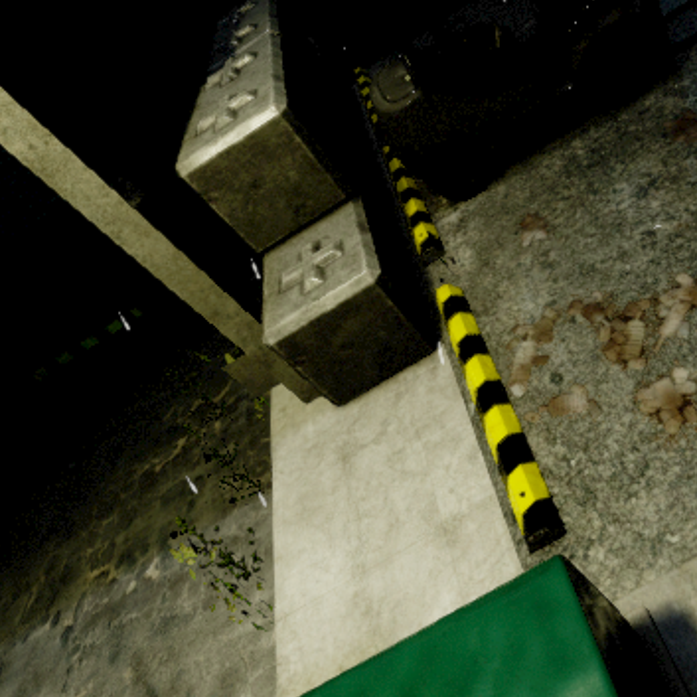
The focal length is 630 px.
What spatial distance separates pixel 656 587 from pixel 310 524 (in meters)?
2.47

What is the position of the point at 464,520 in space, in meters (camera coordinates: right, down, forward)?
(0.73, 1.02, 3.99)

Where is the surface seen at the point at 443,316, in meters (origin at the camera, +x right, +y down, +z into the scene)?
(0.75, -0.26, 4.91)

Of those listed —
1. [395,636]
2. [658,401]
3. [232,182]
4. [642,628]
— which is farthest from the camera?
[232,182]

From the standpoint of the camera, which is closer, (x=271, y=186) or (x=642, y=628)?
(x=642, y=628)

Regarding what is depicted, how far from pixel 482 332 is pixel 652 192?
1.70 metres

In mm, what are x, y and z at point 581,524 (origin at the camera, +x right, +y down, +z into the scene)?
(1263, 936, 3418)

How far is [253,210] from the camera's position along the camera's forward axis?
5043 mm

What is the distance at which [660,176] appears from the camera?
4.45 metres

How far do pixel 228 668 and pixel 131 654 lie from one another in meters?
1.08

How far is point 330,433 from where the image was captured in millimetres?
5141

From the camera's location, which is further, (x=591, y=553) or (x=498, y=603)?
(x=591, y=553)

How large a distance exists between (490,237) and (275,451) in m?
2.47

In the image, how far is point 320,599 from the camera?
14.2 feet

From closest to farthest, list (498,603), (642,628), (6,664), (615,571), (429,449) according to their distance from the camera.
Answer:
1. (498,603)
2. (642,628)
3. (615,571)
4. (429,449)
5. (6,664)

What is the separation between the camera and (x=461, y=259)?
17.3 feet

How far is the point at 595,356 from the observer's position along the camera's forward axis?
3.93 metres

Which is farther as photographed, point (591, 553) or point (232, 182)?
point (232, 182)

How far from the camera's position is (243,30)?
635 cm

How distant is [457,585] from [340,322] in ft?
6.11

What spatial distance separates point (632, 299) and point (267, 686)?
11.4 feet

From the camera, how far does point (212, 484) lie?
251 inches

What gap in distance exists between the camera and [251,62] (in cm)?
557
